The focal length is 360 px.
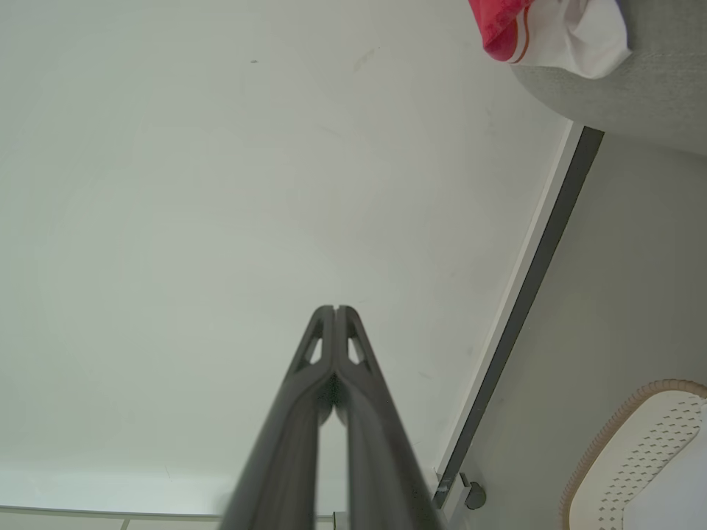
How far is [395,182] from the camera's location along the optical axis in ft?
2.127

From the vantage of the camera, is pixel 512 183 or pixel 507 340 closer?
pixel 512 183

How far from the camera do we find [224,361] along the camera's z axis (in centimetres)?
80.2

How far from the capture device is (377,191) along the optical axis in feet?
2.137

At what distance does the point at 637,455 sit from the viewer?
1.384ft

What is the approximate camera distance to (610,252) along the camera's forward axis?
0.614 metres

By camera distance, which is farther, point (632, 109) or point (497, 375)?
point (497, 375)

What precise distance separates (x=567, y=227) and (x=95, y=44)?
2.776 ft

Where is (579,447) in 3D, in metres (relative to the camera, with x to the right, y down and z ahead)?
(0.403, 0.324, 0.624)

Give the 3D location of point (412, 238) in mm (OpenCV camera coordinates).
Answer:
(111, -49, 699)

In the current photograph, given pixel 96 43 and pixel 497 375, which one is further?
pixel 497 375

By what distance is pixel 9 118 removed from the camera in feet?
1.780

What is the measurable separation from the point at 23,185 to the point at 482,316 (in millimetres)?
901

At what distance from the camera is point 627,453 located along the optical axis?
1.382 ft

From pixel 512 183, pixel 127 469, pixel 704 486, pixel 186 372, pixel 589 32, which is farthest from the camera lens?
pixel 127 469

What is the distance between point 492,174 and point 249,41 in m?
0.443

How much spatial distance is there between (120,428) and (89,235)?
21.64 inches

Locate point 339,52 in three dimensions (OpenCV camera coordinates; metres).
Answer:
(-0.022, -0.311, 0.552)

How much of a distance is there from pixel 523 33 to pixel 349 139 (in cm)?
38.0

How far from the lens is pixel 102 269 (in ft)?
2.209

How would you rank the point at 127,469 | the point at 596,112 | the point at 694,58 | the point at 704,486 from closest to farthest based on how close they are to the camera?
the point at 694,58
the point at 596,112
the point at 704,486
the point at 127,469

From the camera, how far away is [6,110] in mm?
537

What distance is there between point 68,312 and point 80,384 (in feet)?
0.699
